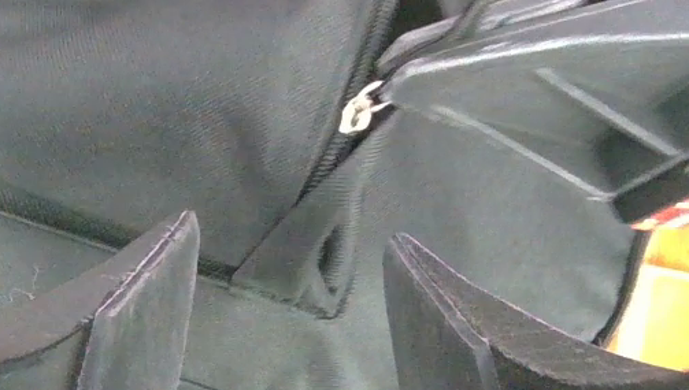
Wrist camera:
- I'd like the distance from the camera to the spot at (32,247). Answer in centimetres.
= 19.1
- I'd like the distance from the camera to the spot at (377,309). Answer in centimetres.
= 23.1
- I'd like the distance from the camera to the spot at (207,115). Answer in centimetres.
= 20.0
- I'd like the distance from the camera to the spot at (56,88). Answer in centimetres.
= 19.2
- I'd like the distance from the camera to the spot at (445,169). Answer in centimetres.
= 26.0
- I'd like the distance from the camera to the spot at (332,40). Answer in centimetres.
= 20.1
